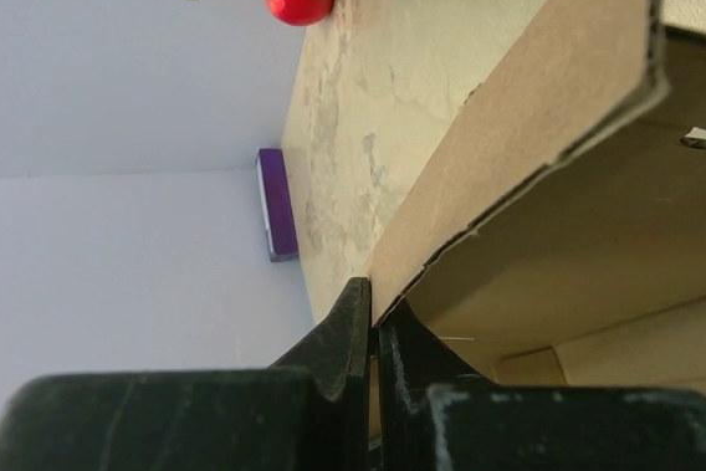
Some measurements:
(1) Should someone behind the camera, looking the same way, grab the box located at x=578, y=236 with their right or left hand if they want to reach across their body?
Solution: Left
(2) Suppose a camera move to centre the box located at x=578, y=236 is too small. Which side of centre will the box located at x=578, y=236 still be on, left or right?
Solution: Right
